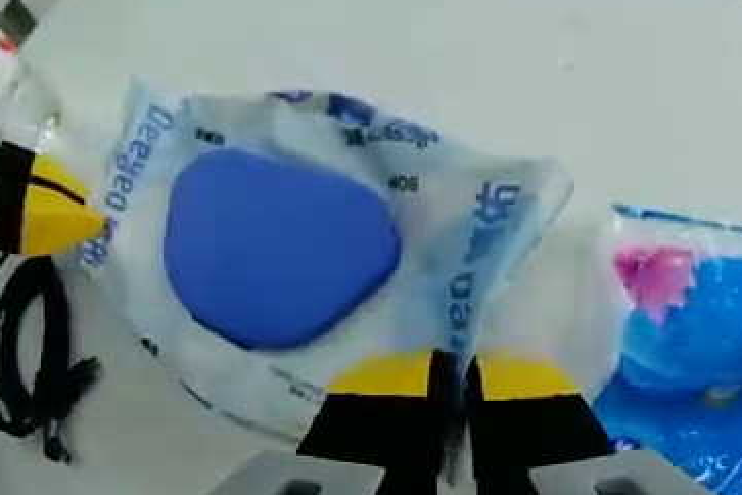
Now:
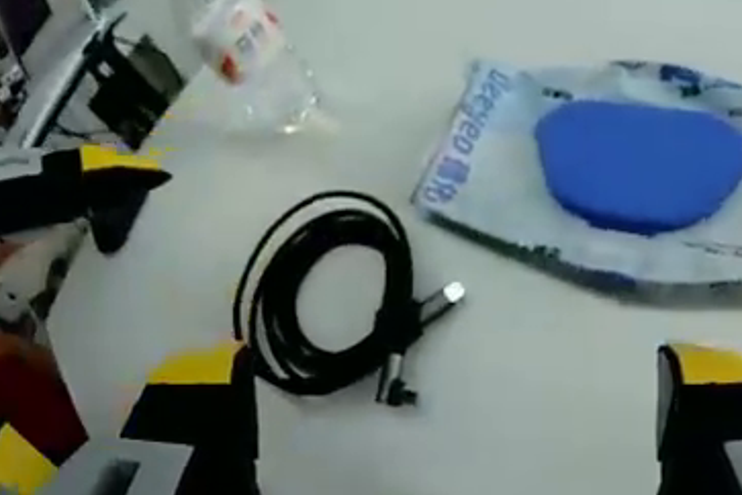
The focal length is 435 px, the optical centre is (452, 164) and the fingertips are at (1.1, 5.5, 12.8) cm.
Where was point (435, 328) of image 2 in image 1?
[87, 395]
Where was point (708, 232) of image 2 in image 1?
[309, 362]
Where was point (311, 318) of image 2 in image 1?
[23, 357]
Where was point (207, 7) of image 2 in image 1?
out of view
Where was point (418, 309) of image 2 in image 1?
[66, 377]
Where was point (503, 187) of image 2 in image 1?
[138, 255]
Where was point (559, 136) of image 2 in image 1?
[187, 199]
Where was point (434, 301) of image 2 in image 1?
[78, 372]
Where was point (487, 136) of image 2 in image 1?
[139, 188]
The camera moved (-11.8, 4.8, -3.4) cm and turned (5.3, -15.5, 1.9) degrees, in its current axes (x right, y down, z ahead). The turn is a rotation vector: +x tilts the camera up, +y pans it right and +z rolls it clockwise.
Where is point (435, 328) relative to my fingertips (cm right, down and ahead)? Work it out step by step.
Match in image 1: (87, 395)
Lens distortion: too large to triangulate
Estimated depth ≈ 18.8 cm
Right of the camera ≈ -0.8 cm
Down from the camera ≈ 7.5 cm
From the fingertips = (right, down, depth) - fingertips = (-0.8, 7.5, 18.8) - (1.1, 5.5, 12.8) = (-1.9, 2.0, 6.0) cm
Between the fingers? no
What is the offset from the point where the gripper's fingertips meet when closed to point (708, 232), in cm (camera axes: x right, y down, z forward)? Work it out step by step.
Match in image 1: (309, 362)
Lens distortion: too large to triangulate
Estimated depth ≈ 16.0 cm
Right of the camera ≈ 10.8 cm
Down from the camera ≈ 2.9 cm
From the fingertips = (right, down, depth) - fingertips = (10.8, 2.9, 16.0) - (1.1, 5.5, 12.8) = (9.7, -2.6, 3.2) cm
Between the fingers? no
